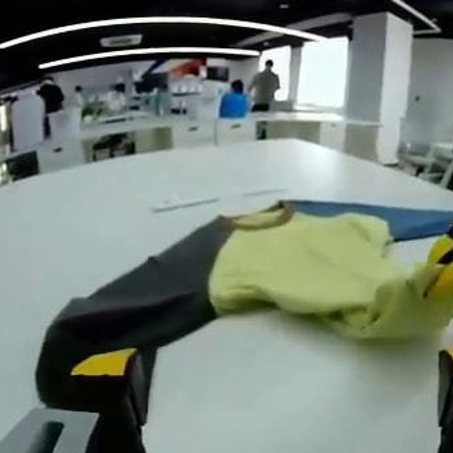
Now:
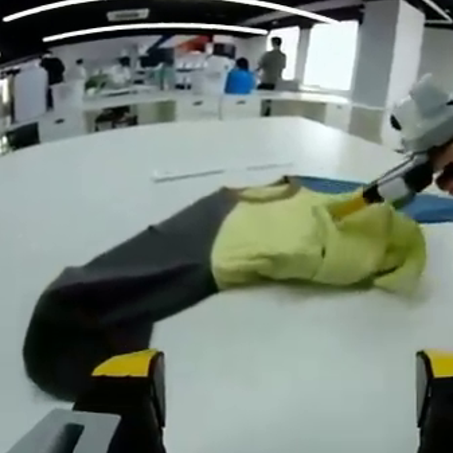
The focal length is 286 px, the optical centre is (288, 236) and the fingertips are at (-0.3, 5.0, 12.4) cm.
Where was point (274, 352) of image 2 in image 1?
[271, 374]
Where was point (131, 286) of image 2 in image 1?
[134, 316]
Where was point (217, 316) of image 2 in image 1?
[216, 341]
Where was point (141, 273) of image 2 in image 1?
[144, 303]
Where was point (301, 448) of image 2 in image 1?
out of view
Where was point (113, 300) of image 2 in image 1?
[118, 329]
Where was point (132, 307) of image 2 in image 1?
[136, 334]
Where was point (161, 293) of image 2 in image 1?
[163, 321]
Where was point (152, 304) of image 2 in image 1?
[155, 331]
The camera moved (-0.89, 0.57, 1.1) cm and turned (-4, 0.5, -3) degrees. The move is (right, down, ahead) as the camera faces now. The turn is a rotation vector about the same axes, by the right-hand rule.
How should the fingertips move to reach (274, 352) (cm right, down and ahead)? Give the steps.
Match in image 1: (271, 374)
Lens distortion: too large to triangulate
Depth ≈ 19.6 cm
Right of the camera ≈ -1.0 cm
Down from the camera ≈ 8.4 cm
From the fingertips = (right, down, depth) − fingertips = (-1.0, 8.4, 19.6) − (-0.3, 5.0, 12.4) = (-0.7, 3.4, 7.2) cm
Between the fingers? no
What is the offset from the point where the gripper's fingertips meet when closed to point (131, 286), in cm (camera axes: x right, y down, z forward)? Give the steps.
Match in image 1: (134, 316)
Lens distortion: too large to triangulate
Depth ≈ 21.2 cm
Right of the camera ≈ -13.3 cm
Down from the camera ≈ 4.2 cm
From the fingertips = (right, down, depth) − fingertips = (-13.3, 4.2, 21.2) − (-0.3, 5.0, 12.4) = (-13.0, -0.8, 8.8) cm
Between the fingers? no
